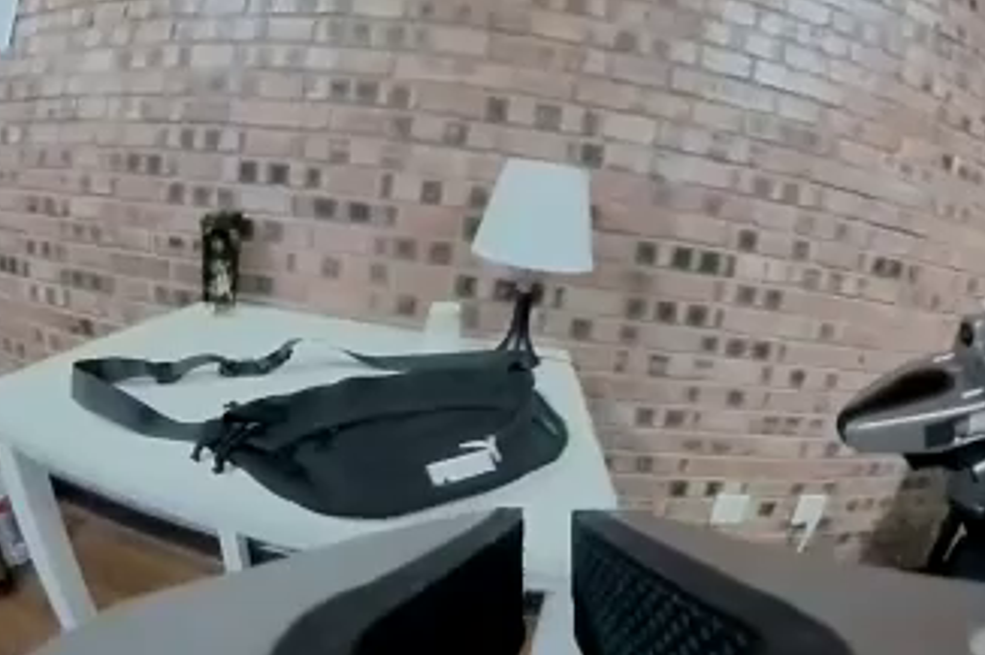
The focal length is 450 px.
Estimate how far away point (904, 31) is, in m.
0.846
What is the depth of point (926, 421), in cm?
24.7
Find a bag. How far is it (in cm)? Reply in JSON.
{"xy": [385, 433], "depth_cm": 44.3}
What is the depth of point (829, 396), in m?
1.013
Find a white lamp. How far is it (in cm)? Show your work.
Pixel: (533, 215)
Endpoints: (481, 258), (590, 258)
Size in pixels = 590 − 481 = 109 px
True size ≈ 17.8 cm
Depth = focal length × true size / size in pixels = 450 × 17.8 / 109 = 73.5 cm
